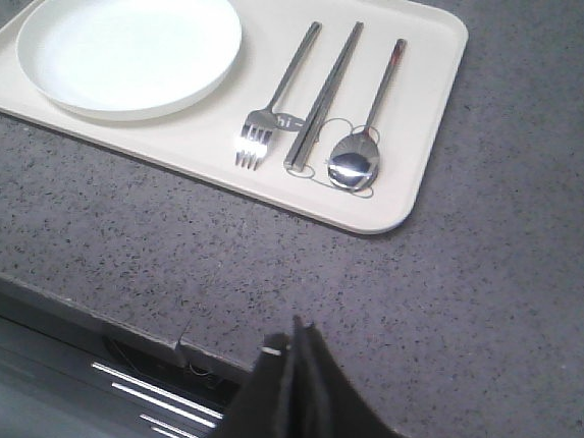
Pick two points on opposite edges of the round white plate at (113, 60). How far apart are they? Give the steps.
Real size ≈ 17.4 cm
Edge pixels: (18, 60), (233, 60)
Size in the image = 233 − 18 = 215 px
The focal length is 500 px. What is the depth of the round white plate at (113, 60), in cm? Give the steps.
Distance = focal length × real size / size in the image = 500 × 17.4 / 215 = 40.5 cm
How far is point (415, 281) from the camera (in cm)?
33.2
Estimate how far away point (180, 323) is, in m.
0.311
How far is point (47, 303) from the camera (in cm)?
33.0
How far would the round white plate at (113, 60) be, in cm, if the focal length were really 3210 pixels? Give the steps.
Distance = focal length × real size / size in the image = 3210 × 17.4 / 215 = 259.8 cm
